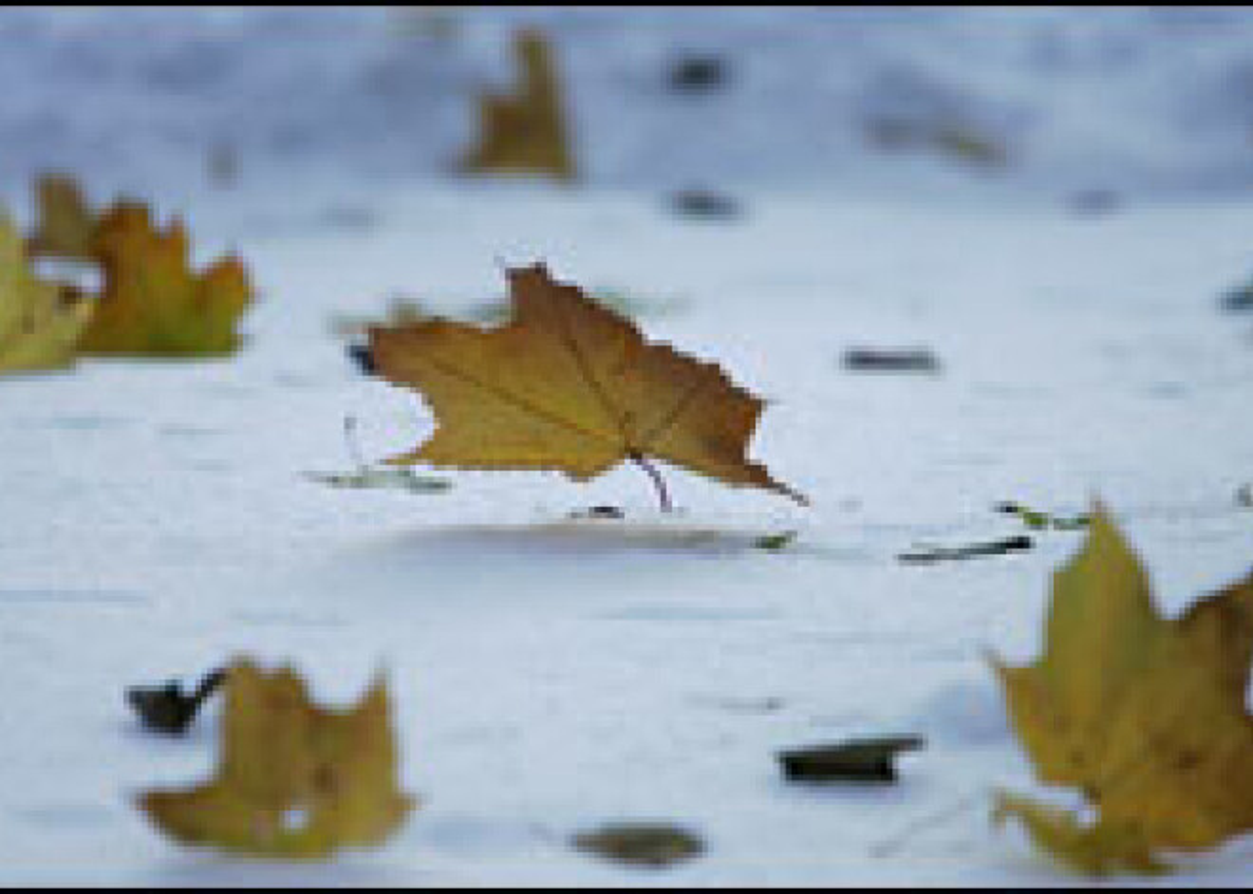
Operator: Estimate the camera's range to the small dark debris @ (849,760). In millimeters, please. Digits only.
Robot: 679
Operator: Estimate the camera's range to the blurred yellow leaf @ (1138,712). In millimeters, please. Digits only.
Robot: 630
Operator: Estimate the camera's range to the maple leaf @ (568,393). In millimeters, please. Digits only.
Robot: 839
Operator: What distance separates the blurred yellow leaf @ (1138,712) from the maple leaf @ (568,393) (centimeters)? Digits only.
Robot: 24.6
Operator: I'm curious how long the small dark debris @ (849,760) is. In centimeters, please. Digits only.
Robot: 3.0
